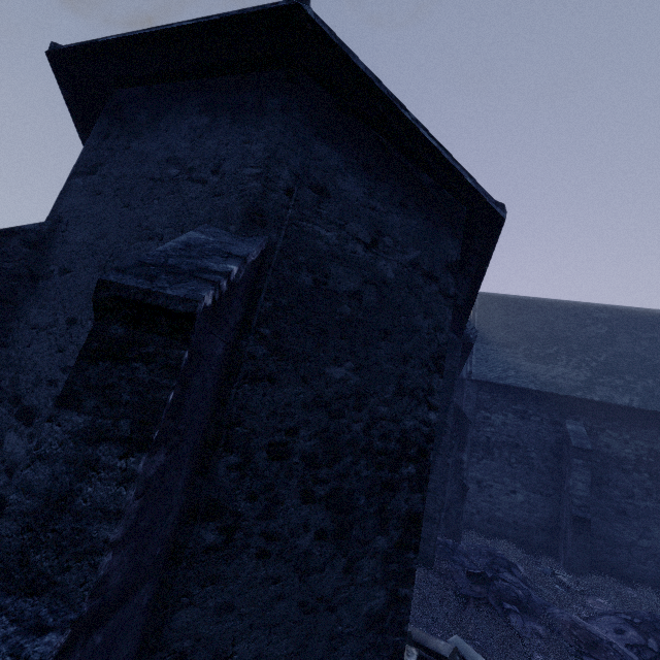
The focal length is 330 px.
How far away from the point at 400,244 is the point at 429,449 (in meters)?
2.80

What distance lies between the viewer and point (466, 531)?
46.8 feet

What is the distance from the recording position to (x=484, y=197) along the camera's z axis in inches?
185

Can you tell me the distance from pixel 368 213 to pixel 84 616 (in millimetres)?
4307

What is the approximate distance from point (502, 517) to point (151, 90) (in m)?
17.8

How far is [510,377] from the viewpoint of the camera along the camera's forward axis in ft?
51.3

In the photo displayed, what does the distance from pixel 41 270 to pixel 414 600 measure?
863cm

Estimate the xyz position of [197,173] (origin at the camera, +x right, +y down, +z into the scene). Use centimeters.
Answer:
(-151, -178, 376)

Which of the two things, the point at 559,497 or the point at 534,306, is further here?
the point at 534,306

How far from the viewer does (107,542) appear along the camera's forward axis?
5.76 feet

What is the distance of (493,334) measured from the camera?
1817 cm

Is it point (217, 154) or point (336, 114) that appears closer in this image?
point (217, 154)

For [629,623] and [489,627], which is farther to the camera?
[629,623]

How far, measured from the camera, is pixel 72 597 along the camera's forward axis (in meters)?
1.68

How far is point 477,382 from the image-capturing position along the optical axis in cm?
1599

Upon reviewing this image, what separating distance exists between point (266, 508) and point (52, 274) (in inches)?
143

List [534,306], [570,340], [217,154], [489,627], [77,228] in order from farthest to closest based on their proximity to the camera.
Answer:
[534,306] > [570,340] > [489,627] > [77,228] > [217,154]

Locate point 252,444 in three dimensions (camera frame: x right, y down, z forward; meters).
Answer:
(-0.74, 1.10, 3.15)

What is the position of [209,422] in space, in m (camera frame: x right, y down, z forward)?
(-1.08, 0.83, 2.96)

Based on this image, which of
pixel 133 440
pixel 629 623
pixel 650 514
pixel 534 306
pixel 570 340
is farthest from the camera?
pixel 534 306

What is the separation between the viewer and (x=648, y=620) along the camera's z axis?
8156mm

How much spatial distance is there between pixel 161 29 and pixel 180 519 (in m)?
5.02

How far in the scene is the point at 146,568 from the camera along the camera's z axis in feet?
7.63
